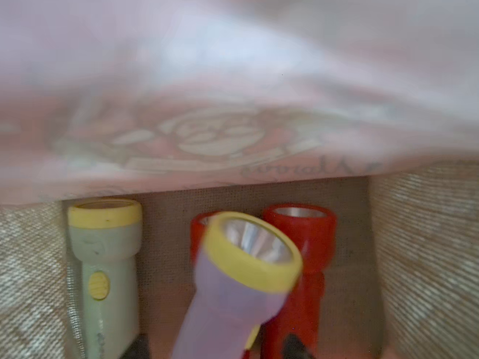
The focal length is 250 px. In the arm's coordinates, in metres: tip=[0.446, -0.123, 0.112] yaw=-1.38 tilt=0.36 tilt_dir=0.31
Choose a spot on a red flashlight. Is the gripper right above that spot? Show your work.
Red flashlight: at (305, 222)
Where the gripper would land: (220, 260)
Gap right in the image ≈ 0.051 m
Gap up in the image ≈ 0.033 m
Image right, in the arm's axes = (cos(yaw), sin(yaw)) = (cos(-1.38), sin(-1.38)) = (0.190, -0.982)
Image up, in the arm's axes = (-sin(yaw), cos(yaw)) = (0.982, 0.190)
Move = gap right × image right + gap up × image up = 0.051 × (0.190, -0.982) + 0.033 × (0.982, 0.190) = (0.042, -0.044) m
Target = tip + move = (0.446, -0.123) + (0.042, -0.044) = (0.488, -0.167) m
Length of the move = √(0.042² + (-0.044)²) = 0.061 m
Lined up (within 0.02 m)? 0.061 ≥ 0.02, so no
